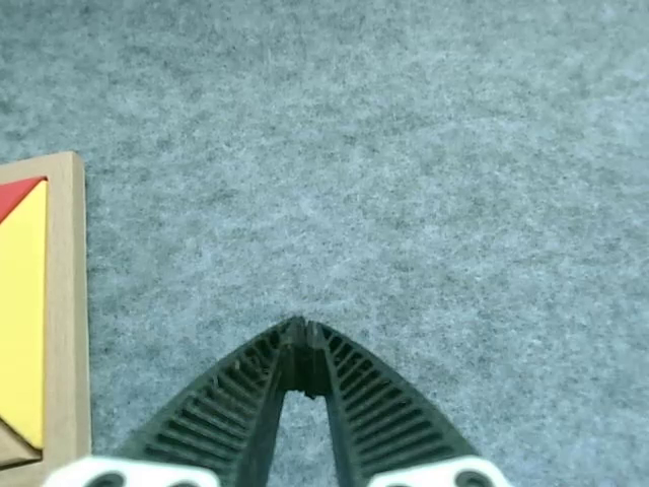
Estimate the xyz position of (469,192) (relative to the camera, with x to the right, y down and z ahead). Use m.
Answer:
(0.049, -0.019, 0.171)

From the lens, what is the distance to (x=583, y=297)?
15.5 centimetres

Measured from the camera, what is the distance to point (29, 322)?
15.2 centimetres

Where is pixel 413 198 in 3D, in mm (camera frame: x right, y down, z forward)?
(29, -17, 171)

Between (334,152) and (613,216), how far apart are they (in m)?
0.104

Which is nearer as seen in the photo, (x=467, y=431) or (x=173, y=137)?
(x=467, y=431)

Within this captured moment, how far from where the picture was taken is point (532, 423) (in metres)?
0.142

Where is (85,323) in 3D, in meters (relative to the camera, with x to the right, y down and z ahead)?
(-0.086, 0.027, 0.157)

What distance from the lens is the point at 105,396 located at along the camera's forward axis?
151mm

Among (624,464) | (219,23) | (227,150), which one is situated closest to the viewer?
(624,464)

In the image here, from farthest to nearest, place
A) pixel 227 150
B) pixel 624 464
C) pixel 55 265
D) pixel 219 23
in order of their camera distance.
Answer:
pixel 219 23, pixel 227 150, pixel 55 265, pixel 624 464

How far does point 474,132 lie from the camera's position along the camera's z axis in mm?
180

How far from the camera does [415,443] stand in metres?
0.082

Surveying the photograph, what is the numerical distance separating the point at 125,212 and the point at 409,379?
12.2 centimetres

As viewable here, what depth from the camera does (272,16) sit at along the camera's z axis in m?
0.207

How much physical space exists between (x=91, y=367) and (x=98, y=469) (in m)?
0.093

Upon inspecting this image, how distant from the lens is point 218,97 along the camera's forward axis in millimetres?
193

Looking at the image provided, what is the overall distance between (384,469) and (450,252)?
3.84 inches

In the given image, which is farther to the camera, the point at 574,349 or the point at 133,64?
the point at 133,64

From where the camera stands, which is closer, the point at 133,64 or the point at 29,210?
the point at 29,210

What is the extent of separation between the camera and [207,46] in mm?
203

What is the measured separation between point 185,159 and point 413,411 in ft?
0.449

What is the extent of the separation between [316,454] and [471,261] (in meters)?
0.082
